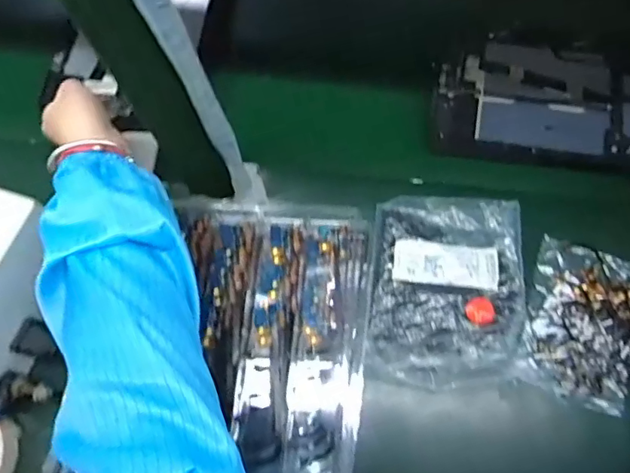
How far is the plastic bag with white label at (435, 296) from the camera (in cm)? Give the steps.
Endpoints: (442, 196), (442, 390)
Physical span ≈ 17.9 cm
Span in the image = 390 − 196 = 194 px
Focal length ≈ 510 px
Distance = focal length × physical span / span in the image = 510 × 17.9 / 194 = 47.1 cm
